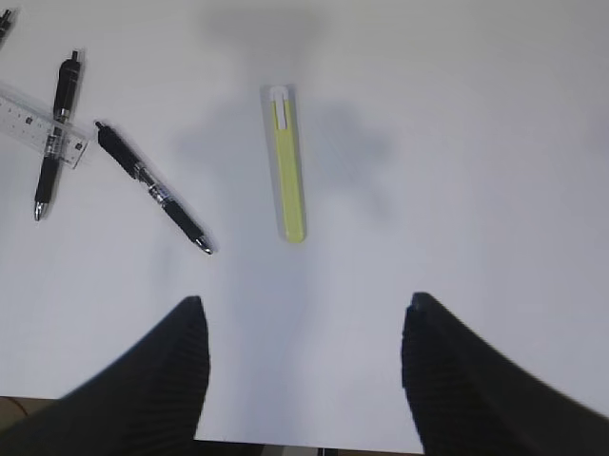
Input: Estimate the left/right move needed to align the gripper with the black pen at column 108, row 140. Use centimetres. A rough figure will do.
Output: About 15 cm to the left, I think.
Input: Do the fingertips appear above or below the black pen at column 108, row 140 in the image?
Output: The fingertips appear below the black pen at column 108, row 140 in the image.
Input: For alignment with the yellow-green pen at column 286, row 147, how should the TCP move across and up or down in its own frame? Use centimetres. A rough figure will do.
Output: Go 1 cm to the left and 4 cm down.
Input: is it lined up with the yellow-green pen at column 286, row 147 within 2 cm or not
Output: Nope.
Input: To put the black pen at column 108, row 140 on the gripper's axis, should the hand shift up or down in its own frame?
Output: For pointing at the black pen at column 108, row 140, the required vertical shift in gripper coordinates is down.
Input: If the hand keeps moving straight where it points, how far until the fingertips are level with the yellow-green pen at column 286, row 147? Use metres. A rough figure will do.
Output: Approx. 0.26 m.
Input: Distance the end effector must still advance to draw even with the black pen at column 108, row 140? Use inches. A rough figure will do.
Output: Approx. 11 in.
